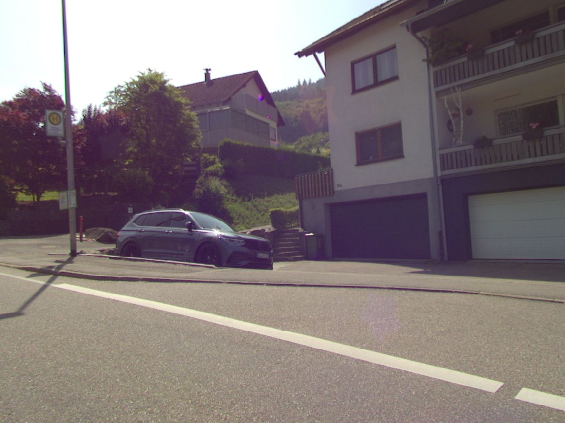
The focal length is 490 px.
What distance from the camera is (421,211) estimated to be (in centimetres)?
1680

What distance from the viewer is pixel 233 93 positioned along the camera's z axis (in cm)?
4085

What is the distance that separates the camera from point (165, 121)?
29.8 meters

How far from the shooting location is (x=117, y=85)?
29111 mm

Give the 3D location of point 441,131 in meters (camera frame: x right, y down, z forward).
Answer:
(5.30, -2.60, 15.95)

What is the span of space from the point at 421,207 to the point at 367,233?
266 cm

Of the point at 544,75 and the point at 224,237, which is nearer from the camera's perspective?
the point at 224,237

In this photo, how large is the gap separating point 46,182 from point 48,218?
6.12 feet

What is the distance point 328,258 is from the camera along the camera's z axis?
20034 mm

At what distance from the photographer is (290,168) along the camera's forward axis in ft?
126

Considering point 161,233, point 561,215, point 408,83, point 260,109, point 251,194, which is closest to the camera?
point 161,233

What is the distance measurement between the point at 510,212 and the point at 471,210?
4.08 feet

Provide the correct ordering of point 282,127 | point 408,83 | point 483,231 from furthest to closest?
point 282,127 → point 408,83 → point 483,231

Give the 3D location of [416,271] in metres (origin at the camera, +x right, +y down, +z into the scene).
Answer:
(3.77, 1.64, 13.69)

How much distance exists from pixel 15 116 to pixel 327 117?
15.1 meters

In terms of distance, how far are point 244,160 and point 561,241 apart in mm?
23271

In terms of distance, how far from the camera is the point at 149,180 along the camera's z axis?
25.7 m

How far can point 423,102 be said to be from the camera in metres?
16.2

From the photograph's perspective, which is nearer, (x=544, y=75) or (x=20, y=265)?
(x=20, y=265)

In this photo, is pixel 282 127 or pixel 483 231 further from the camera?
pixel 282 127

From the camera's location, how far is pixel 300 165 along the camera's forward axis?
39501mm

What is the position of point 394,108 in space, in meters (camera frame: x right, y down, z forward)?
(4.00, -3.57, 17.19)

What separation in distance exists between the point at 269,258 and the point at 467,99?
9.26 metres
